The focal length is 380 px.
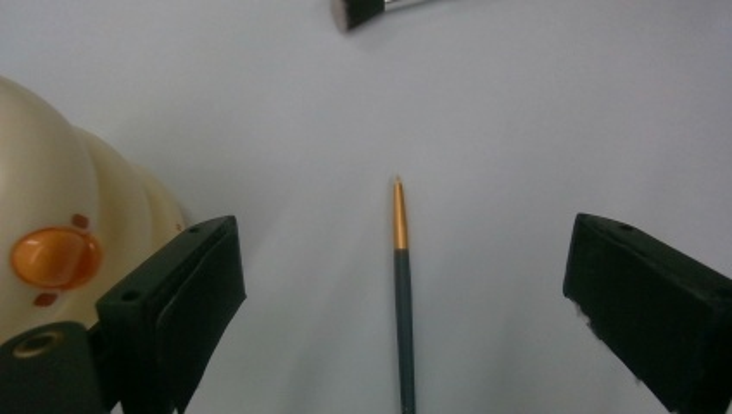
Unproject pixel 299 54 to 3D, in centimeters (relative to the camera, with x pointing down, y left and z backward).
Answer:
(-9.1, 4.0, -22.3)

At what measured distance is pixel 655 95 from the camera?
22.2cm

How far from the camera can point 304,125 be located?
0.211 metres

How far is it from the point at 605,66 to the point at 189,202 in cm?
25.5

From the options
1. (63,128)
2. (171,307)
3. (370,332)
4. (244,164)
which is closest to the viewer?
(171,307)

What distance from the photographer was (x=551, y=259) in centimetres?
19.3

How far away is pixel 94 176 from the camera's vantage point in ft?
0.391

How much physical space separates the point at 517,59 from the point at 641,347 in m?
0.196

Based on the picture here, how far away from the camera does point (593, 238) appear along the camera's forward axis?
0.276 ft

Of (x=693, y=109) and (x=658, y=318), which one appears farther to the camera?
(x=693, y=109)

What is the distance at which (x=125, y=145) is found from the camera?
0.671 ft

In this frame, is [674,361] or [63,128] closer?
[674,361]

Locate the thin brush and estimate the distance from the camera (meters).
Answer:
(401, 285), 0.183 meters

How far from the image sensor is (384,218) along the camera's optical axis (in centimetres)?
19.7

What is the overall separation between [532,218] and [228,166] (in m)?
0.166

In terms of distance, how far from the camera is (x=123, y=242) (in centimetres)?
13.2

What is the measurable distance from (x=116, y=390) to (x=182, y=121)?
0.179 m

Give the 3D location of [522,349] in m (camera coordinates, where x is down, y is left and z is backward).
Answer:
(0.069, -0.076, -0.181)
